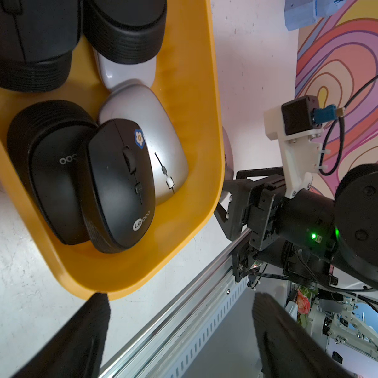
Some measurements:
how far is the yellow storage box located at (190, 81) off the gripper centerline, left or right? In cm, please. Tell me briefly.
Answer: Maybe 1.1 centimetres to the right.
Wrist camera view: which way, up or down, to aim the gripper at the yellow storage box located at (190, 81)? Tell me briefly.
Answer: Move up in the image.
I want to know how far the yellow storage box located at (190, 81) is from the camera. In cm, please. Tell me briefly.
Answer: It's 19.8 centimetres away.
